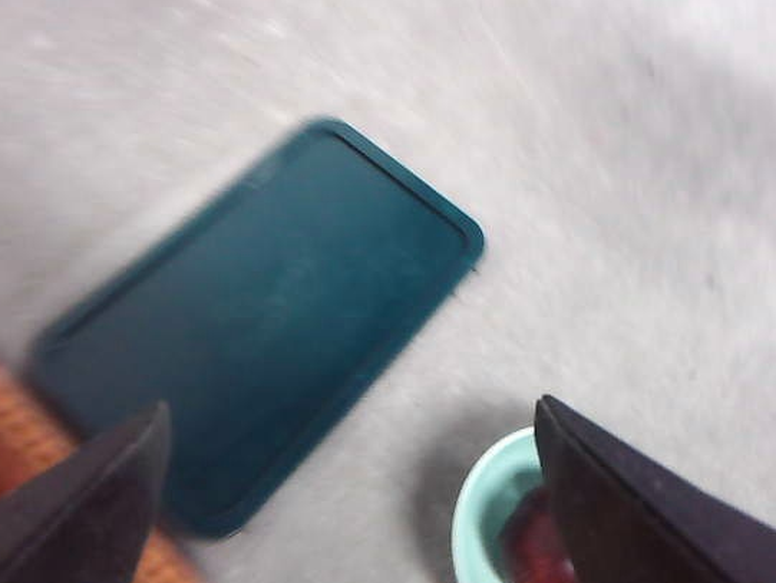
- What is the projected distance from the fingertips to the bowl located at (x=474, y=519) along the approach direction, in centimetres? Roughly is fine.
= 18
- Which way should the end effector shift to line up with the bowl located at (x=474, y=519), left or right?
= right
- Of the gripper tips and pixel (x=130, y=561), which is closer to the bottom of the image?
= pixel (x=130, y=561)
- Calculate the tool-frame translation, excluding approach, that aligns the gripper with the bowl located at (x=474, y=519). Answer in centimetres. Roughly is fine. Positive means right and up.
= [6, -19]
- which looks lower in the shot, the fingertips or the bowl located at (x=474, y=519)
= the bowl located at (x=474, y=519)
